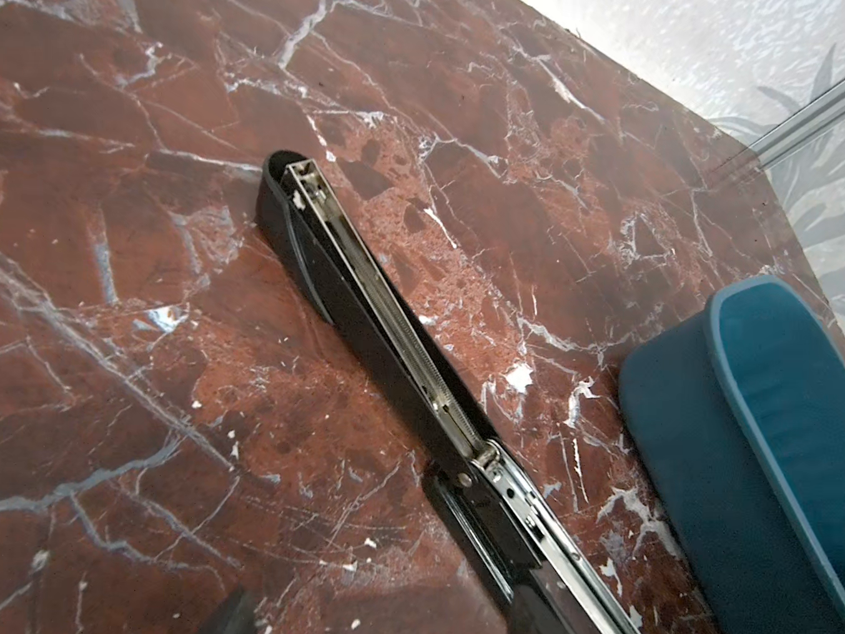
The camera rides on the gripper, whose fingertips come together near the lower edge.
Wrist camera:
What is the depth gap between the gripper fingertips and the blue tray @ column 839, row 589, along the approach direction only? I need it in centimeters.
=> 5.6cm
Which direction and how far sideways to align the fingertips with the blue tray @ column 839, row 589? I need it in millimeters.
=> Right: 194mm
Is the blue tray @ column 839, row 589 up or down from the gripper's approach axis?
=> Down
